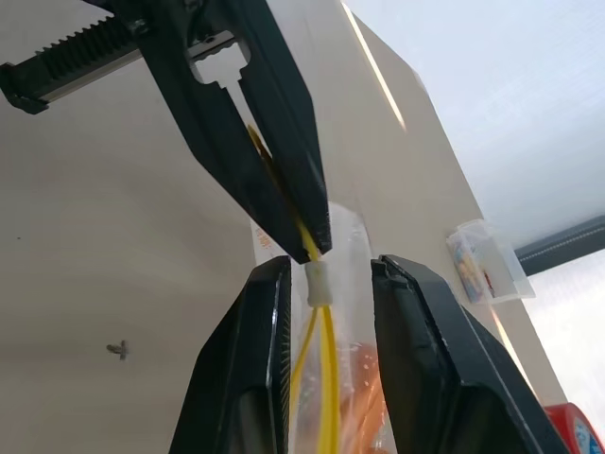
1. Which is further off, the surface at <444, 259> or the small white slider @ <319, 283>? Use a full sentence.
Measured from the camera, the farther of the surface at <444, 259> and the small white slider @ <319, 283> is the surface at <444, 259>.
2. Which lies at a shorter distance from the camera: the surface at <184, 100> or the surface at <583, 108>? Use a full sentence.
Comparing the surface at <184, 100> and the surface at <583, 108>, the smaller distance from the camera belongs to the surface at <184, 100>.
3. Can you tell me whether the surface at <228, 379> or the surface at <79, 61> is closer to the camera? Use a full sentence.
In the depth comparison of the surface at <228, 379> and the surface at <79, 61>, the closer one is the surface at <228, 379>.
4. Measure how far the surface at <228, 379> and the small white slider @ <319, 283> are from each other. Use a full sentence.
Between the surface at <228, 379> and the small white slider @ <319, 283>, the distance is 1.9 inches.
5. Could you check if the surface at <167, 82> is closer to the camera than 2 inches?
no
